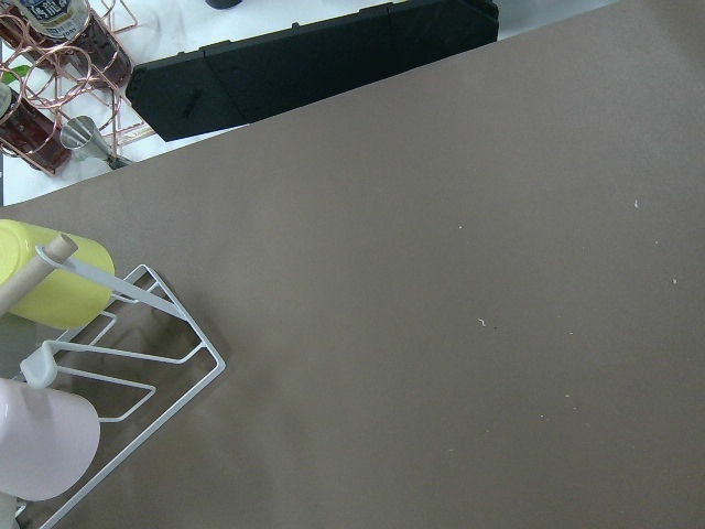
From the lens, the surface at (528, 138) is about 47 cm away.
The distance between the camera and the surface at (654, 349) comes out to 39 cm.
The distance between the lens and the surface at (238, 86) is 54 cm.
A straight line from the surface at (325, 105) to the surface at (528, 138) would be 20 cm long.
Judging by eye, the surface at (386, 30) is 50 cm from the camera.
